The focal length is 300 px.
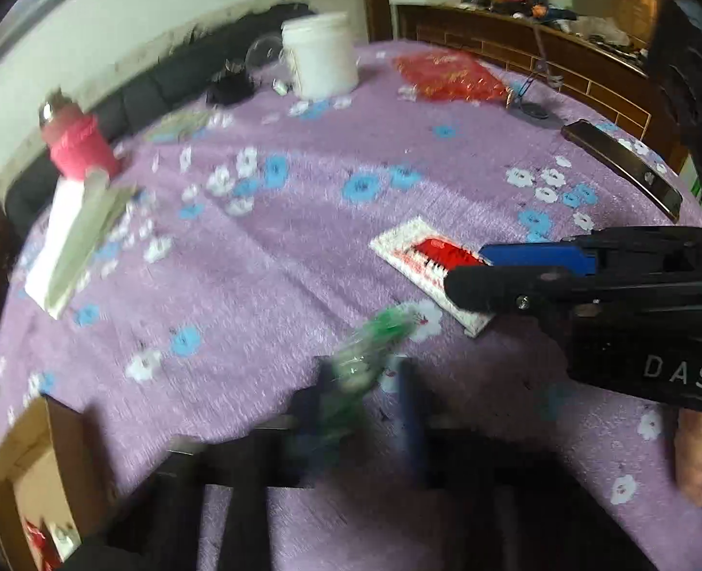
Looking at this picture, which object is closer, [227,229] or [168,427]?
[168,427]

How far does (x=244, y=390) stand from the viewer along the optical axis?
13.1 cm

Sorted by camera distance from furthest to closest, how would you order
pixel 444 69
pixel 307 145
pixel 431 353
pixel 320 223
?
pixel 444 69, pixel 307 145, pixel 320 223, pixel 431 353

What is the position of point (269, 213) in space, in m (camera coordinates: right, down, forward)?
(-0.055, -0.049, 0.194)

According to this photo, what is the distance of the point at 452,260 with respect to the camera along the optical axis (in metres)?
0.14

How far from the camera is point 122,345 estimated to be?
151 mm

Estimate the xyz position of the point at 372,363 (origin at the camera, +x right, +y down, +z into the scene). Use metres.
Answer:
(0.009, 0.033, 0.125)

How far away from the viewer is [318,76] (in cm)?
28.9

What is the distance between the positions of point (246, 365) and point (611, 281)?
0.503ft

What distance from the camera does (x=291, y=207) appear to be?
194mm

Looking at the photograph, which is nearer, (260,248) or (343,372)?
(343,372)

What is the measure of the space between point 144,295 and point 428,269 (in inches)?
7.17

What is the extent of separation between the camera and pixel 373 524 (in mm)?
92

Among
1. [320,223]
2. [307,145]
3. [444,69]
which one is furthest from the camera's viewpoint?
[444,69]

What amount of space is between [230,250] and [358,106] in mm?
217

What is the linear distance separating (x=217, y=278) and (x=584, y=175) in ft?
1.00

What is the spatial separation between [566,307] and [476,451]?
0.05 m

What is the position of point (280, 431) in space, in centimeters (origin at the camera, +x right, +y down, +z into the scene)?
(-2.2, 4.5, 8.2)

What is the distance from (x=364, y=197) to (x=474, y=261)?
86 millimetres

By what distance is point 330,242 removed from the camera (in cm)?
17.5

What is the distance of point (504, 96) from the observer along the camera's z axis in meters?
0.26

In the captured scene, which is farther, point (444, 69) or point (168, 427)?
point (444, 69)

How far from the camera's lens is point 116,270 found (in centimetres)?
19.2
